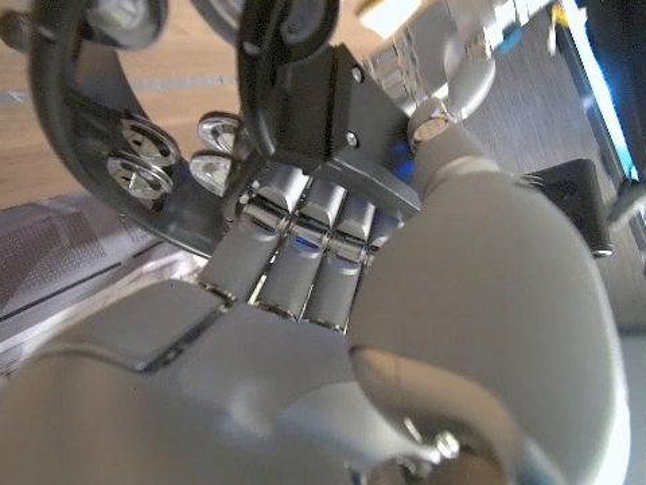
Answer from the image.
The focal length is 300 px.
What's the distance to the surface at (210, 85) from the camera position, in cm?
46 centimetres
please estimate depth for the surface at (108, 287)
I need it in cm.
52 centimetres
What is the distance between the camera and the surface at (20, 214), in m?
0.53 metres
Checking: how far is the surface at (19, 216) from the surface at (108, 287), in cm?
17 centimetres
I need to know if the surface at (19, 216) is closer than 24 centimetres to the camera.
no
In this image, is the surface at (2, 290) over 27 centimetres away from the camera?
yes
